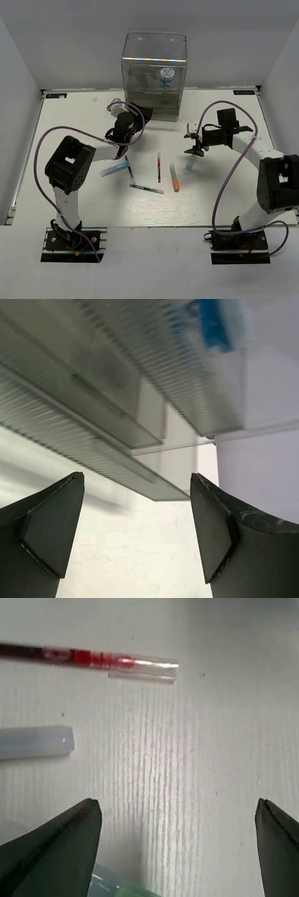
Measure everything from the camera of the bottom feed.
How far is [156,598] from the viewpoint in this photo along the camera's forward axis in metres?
0.28

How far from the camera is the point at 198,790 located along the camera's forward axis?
0.858 ft

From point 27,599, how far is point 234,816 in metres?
0.19

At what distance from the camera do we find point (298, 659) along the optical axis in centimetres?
29.8

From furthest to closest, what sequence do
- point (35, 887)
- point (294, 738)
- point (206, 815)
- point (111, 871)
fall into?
point (294, 738), point (206, 815), point (111, 871), point (35, 887)

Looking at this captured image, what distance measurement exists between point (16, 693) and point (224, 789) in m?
0.14

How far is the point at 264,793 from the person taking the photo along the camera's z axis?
270 millimetres

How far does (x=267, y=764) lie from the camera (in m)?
0.28

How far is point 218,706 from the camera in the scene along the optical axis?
0.28 metres

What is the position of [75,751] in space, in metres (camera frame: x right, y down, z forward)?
(-0.044, 0.003, 0.252)

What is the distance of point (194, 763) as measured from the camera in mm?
265

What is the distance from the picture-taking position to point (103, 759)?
254 mm

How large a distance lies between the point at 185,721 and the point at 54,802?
0.322 ft

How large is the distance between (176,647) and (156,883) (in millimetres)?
156

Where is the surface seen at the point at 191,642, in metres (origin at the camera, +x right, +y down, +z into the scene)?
(0.030, -0.073, 0.283)

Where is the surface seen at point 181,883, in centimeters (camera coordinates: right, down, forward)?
(2.0, 8.5, 24.7)

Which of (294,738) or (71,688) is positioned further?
(294,738)

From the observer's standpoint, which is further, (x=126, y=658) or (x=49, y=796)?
(x=126, y=658)

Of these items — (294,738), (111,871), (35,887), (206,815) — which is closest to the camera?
(35,887)

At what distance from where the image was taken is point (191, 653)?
0.28m

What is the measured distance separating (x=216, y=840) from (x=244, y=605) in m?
0.17

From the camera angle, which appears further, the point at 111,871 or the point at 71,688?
the point at 71,688

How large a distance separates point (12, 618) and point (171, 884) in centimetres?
19.2
